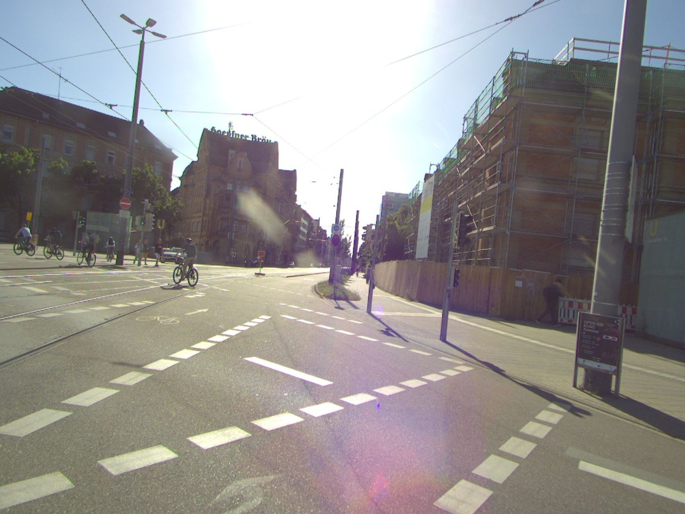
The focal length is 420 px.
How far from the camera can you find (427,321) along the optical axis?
14.2 meters

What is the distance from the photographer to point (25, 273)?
1503 cm

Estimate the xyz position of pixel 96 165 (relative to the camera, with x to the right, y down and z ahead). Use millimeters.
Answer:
(-35444, -12721, 62527)

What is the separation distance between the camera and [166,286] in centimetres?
1563

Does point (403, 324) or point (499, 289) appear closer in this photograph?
point (403, 324)

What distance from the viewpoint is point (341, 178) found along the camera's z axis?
2742 centimetres

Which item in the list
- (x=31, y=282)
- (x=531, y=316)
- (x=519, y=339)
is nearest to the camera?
(x=519, y=339)

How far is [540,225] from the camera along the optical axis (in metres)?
21.1

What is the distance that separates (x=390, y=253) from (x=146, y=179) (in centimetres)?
3706

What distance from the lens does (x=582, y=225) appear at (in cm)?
2123

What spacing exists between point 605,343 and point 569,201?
16078 millimetres

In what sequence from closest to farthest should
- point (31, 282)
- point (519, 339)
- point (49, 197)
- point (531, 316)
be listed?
point (519, 339) → point (31, 282) → point (531, 316) → point (49, 197)

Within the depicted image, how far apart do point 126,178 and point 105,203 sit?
4018 mm

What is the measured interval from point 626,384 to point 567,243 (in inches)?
597

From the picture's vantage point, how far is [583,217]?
2123 cm

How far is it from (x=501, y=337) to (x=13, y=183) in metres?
55.1

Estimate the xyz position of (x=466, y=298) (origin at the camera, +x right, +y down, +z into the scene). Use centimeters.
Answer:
(558, 179, 1867)

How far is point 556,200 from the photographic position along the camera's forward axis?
69.1ft

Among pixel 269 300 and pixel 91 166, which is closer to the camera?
pixel 269 300

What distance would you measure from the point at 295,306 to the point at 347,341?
5749 millimetres

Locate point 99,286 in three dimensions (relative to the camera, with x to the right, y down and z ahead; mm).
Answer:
(-7501, 889, 13339)

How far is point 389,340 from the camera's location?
32.4 ft

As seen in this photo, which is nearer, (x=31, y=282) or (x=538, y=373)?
(x=538, y=373)
